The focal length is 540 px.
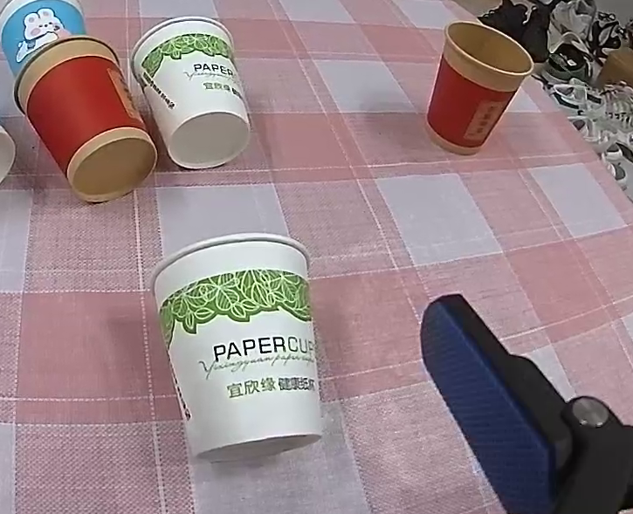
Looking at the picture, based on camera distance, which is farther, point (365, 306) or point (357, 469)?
point (365, 306)

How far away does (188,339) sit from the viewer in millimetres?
216

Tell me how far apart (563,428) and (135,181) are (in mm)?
299

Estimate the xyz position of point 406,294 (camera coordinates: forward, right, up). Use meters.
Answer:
(0.329, 0.056, -0.024)

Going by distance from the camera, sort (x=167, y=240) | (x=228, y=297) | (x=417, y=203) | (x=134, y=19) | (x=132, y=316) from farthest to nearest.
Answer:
1. (x=134, y=19)
2. (x=417, y=203)
3. (x=167, y=240)
4. (x=132, y=316)
5. (x=228, y=297)

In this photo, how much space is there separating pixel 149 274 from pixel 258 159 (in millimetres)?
126

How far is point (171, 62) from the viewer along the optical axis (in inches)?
13.19

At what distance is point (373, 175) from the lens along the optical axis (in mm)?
389

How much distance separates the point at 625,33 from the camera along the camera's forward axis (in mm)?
1631

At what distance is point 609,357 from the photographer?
32.8 cm

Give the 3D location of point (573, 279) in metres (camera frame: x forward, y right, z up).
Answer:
(0.365, 0.190, -0.025)

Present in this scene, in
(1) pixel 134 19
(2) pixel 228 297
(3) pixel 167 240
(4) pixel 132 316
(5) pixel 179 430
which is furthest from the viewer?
(1) pixel 134 19

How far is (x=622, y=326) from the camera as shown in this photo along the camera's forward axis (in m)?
0.347

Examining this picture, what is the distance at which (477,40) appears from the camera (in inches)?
15.85

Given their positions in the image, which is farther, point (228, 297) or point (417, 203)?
point (417, 203)

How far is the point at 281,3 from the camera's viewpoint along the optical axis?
54.1 centimetres

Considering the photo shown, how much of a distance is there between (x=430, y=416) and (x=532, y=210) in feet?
0.651

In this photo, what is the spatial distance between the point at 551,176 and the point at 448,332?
37.4 cm

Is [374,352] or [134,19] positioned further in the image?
[134,19]

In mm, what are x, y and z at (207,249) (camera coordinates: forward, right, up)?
(223, -46, 3)

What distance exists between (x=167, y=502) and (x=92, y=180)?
7.55 inches

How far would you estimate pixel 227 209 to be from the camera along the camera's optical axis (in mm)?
339

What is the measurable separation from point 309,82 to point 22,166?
0.251 meters
